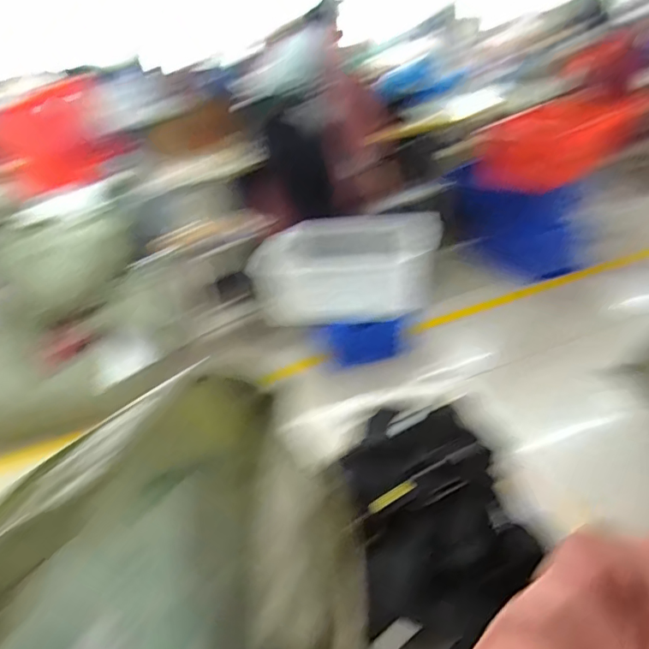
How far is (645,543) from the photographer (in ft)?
0.988

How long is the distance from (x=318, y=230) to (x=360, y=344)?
0.451 metres

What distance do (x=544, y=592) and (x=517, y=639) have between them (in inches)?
1.42

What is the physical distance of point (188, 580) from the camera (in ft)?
2.718

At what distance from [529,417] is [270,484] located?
99.4 centimetres

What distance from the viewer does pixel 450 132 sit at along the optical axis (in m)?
2.532

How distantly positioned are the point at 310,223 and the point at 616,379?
1186mm

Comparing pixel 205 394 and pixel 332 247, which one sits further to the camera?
pixel 332 247

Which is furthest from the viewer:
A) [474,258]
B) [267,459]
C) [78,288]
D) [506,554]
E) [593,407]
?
[474,258]

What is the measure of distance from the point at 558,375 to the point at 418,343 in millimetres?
492

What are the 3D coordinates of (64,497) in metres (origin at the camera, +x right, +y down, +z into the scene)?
(-0.270, 0.179, 0.519)

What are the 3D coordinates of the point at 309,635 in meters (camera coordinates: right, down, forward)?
(-0.018, 0.371, 0.596)

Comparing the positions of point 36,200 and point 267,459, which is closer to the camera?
point 267,459

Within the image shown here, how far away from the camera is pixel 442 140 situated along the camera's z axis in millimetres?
2552

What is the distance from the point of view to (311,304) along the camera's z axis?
1.837m

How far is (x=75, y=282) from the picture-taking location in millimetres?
2002

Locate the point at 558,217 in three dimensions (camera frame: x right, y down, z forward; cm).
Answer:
(114.3, -52.0, 243.7)

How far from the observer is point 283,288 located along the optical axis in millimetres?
1783

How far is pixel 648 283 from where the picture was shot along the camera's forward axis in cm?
226.4

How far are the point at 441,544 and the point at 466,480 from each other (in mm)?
117

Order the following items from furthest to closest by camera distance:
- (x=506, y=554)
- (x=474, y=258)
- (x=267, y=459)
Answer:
(x=474, y=258)
(x=267, y=459)
(x=506, y=554)

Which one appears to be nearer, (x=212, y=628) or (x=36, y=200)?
(x=212, y=628)

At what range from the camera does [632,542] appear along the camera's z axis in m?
0.307
